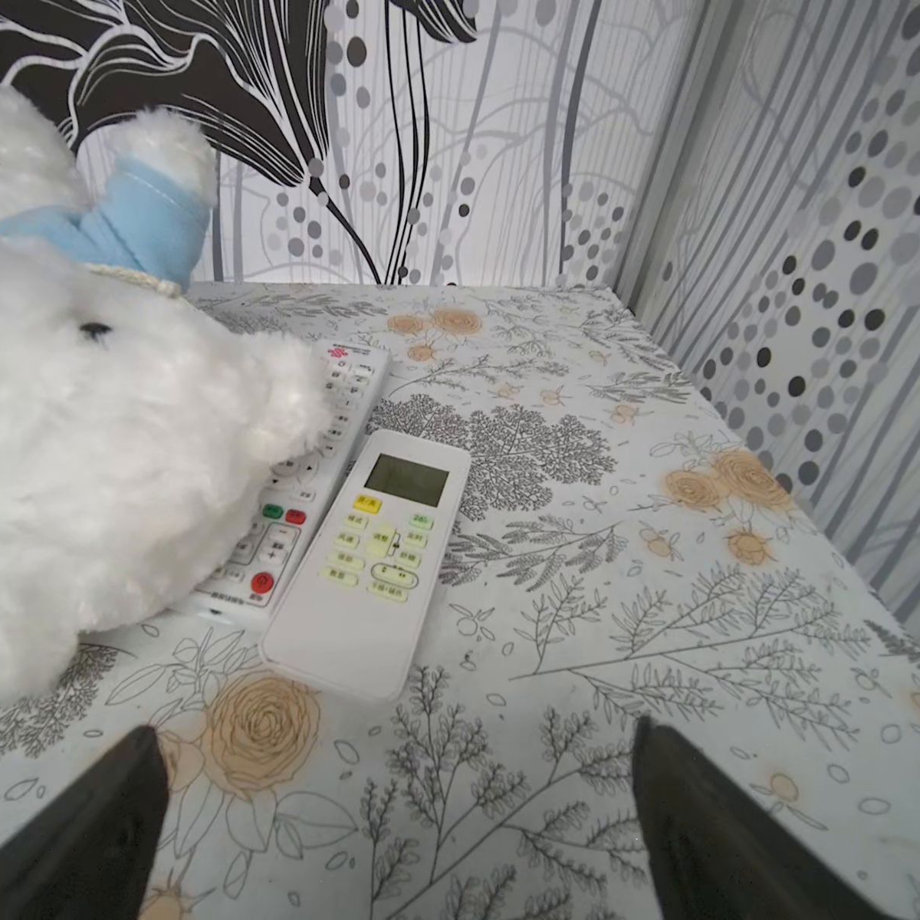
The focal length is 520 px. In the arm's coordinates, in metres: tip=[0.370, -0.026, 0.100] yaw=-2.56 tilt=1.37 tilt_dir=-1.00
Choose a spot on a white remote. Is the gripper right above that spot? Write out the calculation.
White remote: at (340, 640)
Spot straight below the gripper: (385, 900)
Gap right in the picture ≈ -0.019 m
Gap up in the picture ≈ 0.064 m
Picture right, in the arm's axes = (cos(yaw), sin(yaw)) = (cos(-2.56), sin(-2.56)) = (-0.836, -0.549)
Picture up, in the arm's axes = (-sin(yaw), cos(yaw)) = (0.549, -0.836)
Move = gap right × picture right + gap up × picture up = -0.019 × (-0.836, -0.549) + 0.064 × (0.549, -0.836) = (0.051, -0.043) m
Target = tip + move = (0.370, -0.026) + (0.051, -0.043) = (0.421, -0.069) m
Length of the move = √(0.051² + (-0.043)²) = 0.067 m
Lined up (within 0.02 m)? 0.067 ≥ 0.02, so no
